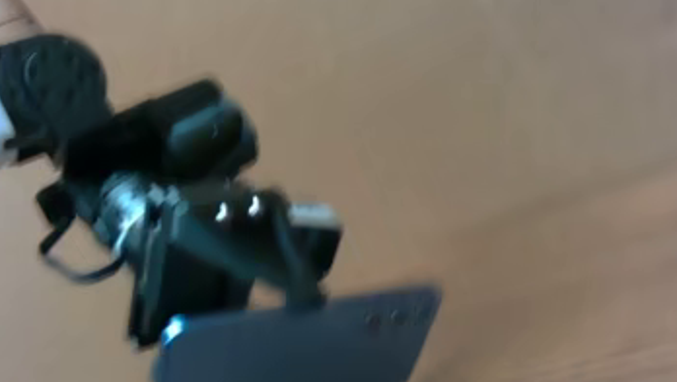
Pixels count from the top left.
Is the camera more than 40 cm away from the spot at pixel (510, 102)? yes
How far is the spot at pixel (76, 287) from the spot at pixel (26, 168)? About 21.2 cm.
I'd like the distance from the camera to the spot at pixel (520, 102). I'd say 66.4 cm.
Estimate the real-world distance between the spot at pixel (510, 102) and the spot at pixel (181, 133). approx 38.5 cm
